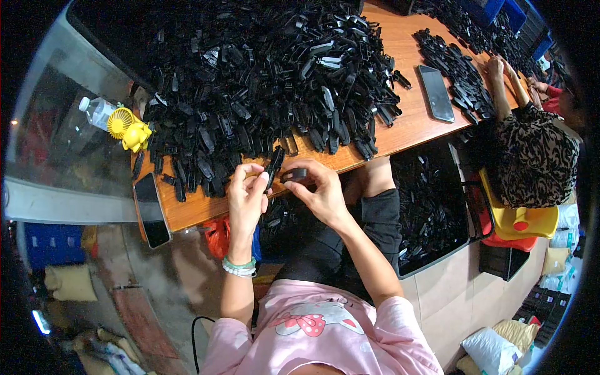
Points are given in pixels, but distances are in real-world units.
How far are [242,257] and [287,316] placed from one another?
13.2 centimetres

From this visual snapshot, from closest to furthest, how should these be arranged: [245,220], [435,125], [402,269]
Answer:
[245,220]
[435,125]
[402,269]

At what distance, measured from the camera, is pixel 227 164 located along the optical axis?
0.338 metres

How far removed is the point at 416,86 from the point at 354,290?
523mm

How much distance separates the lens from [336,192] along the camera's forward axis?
27.6 cm

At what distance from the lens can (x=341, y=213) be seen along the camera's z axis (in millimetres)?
281

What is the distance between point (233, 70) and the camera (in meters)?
0.309

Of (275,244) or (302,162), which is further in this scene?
(275,244)

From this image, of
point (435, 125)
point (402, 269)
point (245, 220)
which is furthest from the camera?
point (402, 269)

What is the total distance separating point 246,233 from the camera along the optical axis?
0.277m

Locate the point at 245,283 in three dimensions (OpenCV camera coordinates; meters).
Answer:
(-0.092, 0.173, 0.304)

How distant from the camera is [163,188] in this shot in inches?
14.45

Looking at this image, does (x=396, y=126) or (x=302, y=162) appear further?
(x=396, y=126)

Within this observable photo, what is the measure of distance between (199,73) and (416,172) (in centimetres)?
82.3

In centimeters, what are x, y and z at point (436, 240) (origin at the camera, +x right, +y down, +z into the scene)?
(58.1, 22.5, 62.3)

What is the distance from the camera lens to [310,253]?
534 millimetres

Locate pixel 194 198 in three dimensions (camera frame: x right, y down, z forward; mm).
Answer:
(-212, 25, 356)

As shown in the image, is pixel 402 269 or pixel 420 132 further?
pixel 402 269

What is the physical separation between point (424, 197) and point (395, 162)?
19.8 cm

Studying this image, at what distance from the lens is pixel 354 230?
29.2 cm

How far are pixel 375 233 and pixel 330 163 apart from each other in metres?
0.206

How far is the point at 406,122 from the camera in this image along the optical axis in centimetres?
34.6

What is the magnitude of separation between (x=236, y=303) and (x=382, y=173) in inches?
17.95
